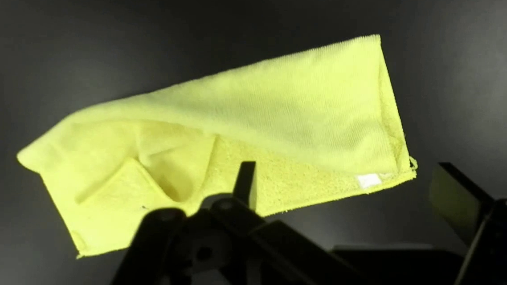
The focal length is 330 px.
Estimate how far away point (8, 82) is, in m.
0.322
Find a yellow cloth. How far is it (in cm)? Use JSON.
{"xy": [294, 111], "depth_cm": 29.8}
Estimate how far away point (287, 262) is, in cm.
8.1
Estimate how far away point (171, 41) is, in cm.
30.3
